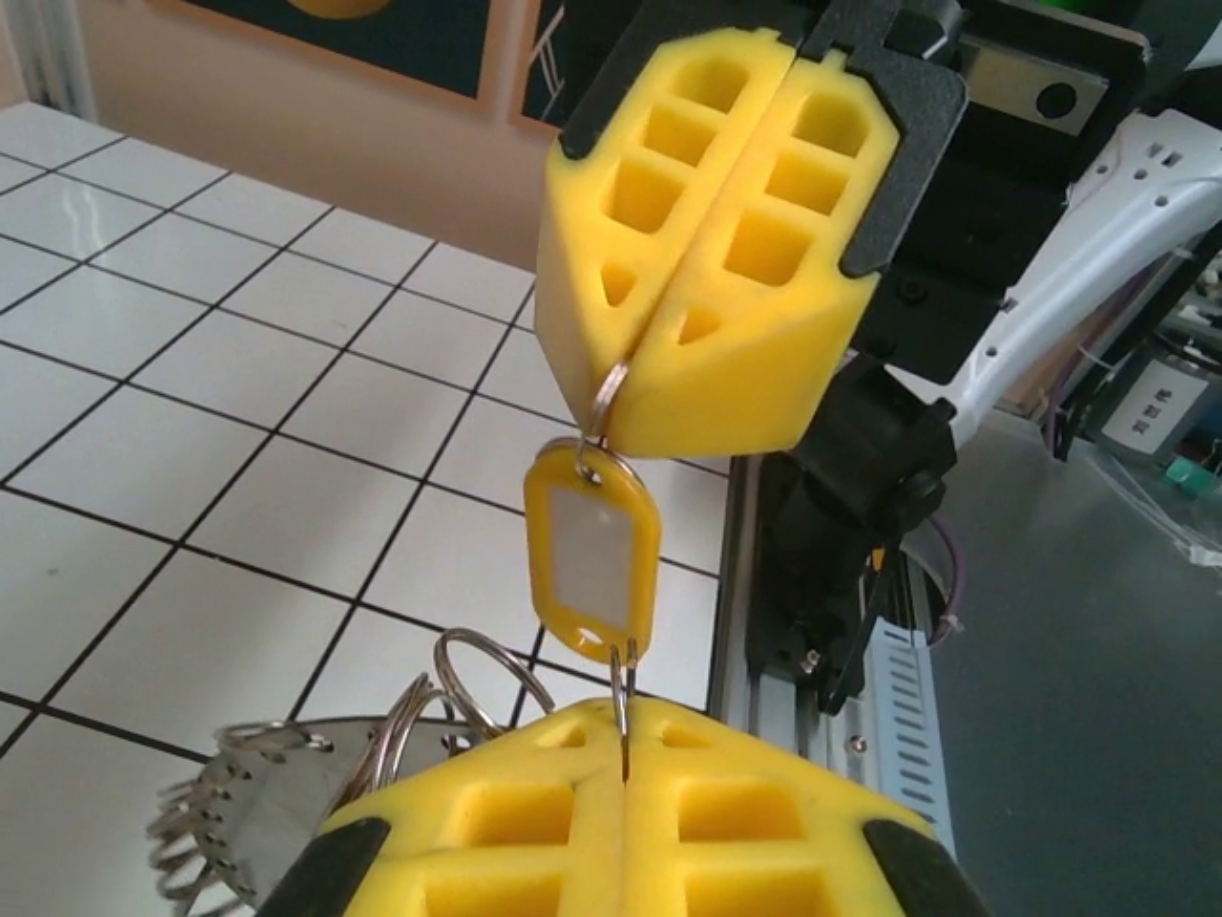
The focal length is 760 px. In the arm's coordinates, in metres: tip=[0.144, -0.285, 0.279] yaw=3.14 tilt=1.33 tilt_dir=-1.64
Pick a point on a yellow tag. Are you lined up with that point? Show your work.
Yellow tag: at (590, 558)
Where the gripper would land if lowered vertically: below the picture
Error right in the picture ≈ -0.004 m
Error up in the picture ≈ 0.029 m
Picture right, in the arm's axes = (cos(yaw), sin(yaw)) = (cos(3.14), sin(3.14)) = (-1.000, 0.002)
Picture up, in the arm's axes = (-sin(yaw), cos(yaw)) = (-0.002, -1.000)
Move = error right · picture right + error up · picture up = -0.004 · (-1.000, 0.002) + 0.029 · (-0.002, -1.000) = (0.004, -0.029) m
New position = tip + move = (0.144, -0.285) + (0.004, -0.029) = (0.148, -0.314) m
Length of the move = √(0.004² + (-0.029)²) = 0.029 m
Lined up (within 0.02 m)? 0.029 ≥ 0.02, so no
